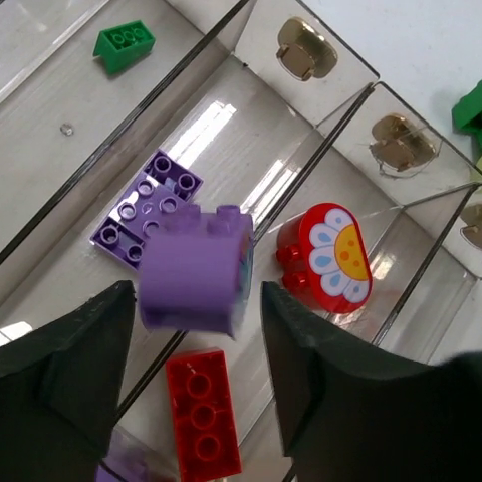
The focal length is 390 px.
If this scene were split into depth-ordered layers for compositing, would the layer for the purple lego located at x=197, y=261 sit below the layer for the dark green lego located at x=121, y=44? no
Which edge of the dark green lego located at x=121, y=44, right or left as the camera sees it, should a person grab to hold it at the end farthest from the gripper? left
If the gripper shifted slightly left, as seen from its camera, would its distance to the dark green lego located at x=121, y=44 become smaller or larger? smaller
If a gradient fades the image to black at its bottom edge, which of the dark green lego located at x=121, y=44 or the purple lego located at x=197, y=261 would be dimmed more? the purple lego
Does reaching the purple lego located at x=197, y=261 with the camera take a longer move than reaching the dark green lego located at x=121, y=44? no
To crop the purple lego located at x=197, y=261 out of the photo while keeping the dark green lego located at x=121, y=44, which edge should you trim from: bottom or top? bottom
